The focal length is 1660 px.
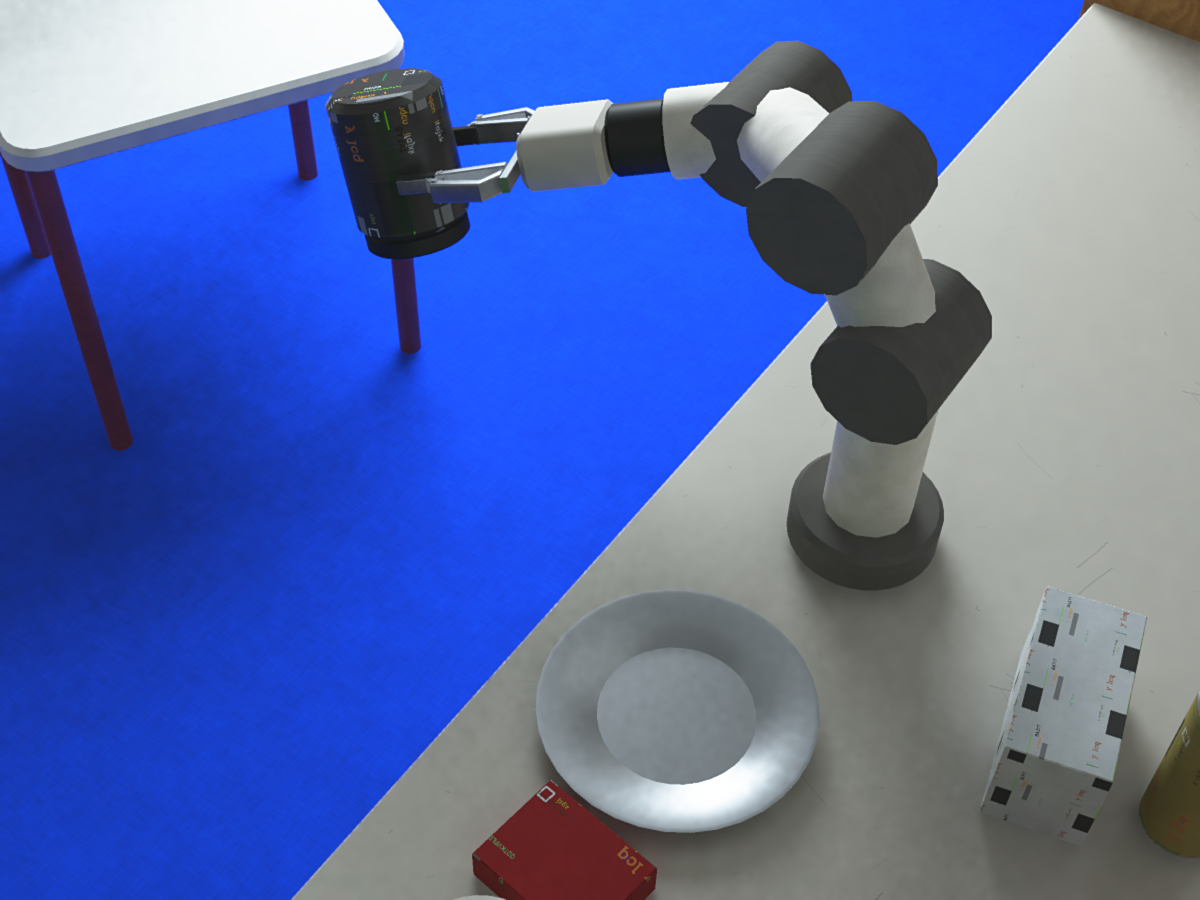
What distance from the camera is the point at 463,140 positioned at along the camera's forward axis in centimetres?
125.0

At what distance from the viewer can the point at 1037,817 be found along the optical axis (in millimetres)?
1023

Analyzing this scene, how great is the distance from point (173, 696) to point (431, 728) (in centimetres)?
28.3

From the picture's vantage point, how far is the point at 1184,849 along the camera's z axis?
101.4cm

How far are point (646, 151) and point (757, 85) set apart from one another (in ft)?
0.298

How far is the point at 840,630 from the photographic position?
3.714 ft

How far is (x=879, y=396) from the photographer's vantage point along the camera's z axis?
3.345ft

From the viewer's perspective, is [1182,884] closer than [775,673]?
Yes

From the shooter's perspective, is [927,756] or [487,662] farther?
[487,662]

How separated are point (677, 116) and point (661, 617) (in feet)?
1.125

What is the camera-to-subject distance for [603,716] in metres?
1.079

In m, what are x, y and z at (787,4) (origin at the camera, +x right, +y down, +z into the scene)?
(0.301, -0.715, 2.662)

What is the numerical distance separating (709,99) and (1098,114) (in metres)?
0.537

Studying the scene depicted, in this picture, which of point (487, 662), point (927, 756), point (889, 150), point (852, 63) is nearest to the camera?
point (889, 150)

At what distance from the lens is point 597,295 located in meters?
2.212

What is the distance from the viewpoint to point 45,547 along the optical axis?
6.295ft

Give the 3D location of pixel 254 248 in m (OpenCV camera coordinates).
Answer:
(-0.470, -0.274, 2.260)
